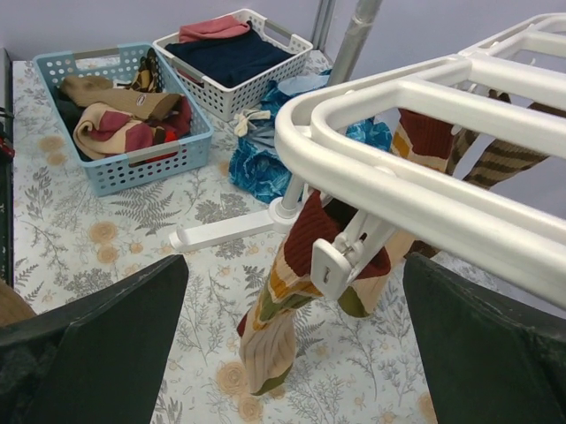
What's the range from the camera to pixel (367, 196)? 4.9 inches
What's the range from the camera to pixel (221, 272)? 22.4 inches
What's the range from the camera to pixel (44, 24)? 31.1 inches
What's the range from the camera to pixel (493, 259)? 4.1 inches
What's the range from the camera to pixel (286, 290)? 9.3 inches
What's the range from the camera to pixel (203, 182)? 26.4 inches
